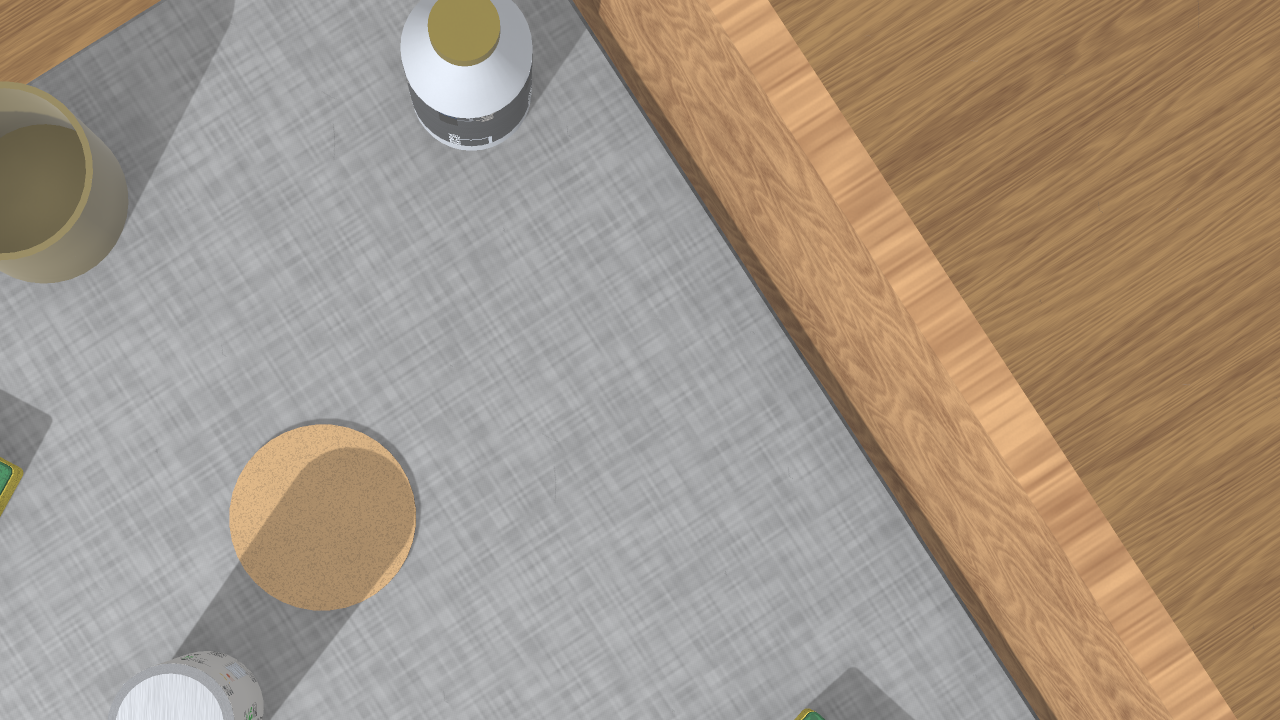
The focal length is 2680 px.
Input: is pixel (x=1033, y=427) more distant from the lens than the coaster at pixel (x=322, y=517)
Output: No.
Input: distance from camera to pixel (x=983, y=98)? Roughly is fine. Tell me briefly.
Output: Somewhere near 2.0 m.
Input: Need depth of pixel (x=467, y=122) from the camera. Roughly is fine. Tell me briefly.
Output: It's 1.2 m away.
Input: depth from camera for the bottle at pixel (x=468, y=70)
Roughly is fine. Tell me briefly.
Output: Close to 1.1 m.
Input: Report the depth value at pixel (x=211, y=358). Roughly is fine. Tell me briefly.
Output: Estimated at 1.3 m.
Input: What's the distance between the bottle at pixel (x=468, y=70) and pixel (x=227, y=687)? Roughly is fine. Tell me briefly.
Output: I'd say 0.3 m.
Input: How far does pixel (x=227, y=687) lie from the point of view of this shot? Roughly is fine. Tell me briefly.
Output: I'd estimate 1.1 m.
Input: So how far away from us is pixel (x=1169, y=544) in this picture? Roughly is fine. Tell me briefly.
Output: It's roughly 2.0 m from the lens.
